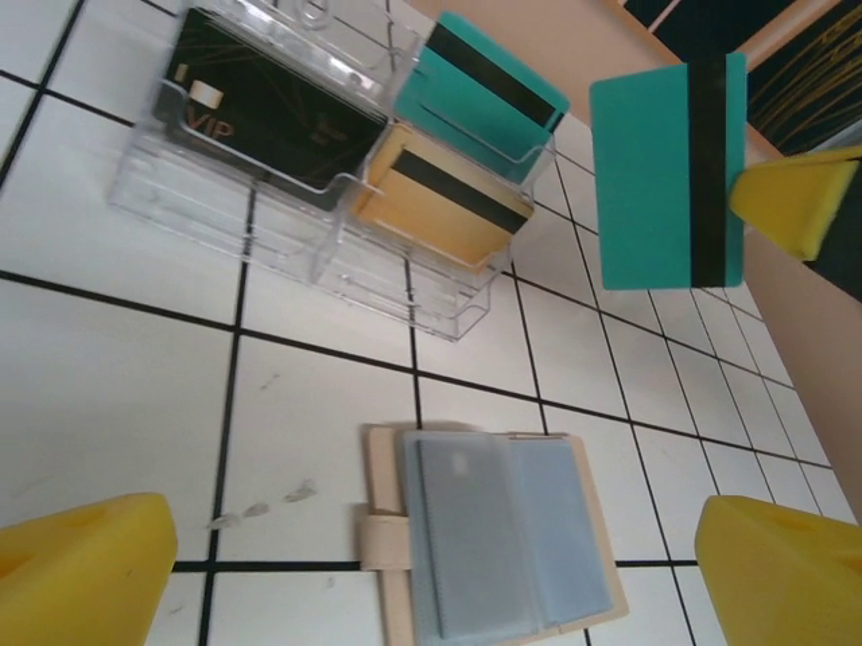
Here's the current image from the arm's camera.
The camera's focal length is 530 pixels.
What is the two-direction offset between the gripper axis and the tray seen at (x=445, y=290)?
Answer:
8 millimetres right, 60 millimetres down
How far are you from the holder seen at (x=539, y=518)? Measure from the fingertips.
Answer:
around 217 millimetres
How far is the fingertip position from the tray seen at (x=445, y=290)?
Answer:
around 257 millimetres
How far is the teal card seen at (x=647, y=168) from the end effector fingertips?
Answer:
around 167 millimetres
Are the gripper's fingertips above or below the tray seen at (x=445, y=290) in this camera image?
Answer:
below
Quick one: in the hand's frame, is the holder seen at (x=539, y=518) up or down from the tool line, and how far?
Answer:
151 millimetres down
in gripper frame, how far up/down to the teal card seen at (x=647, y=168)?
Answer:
36 millimetres up
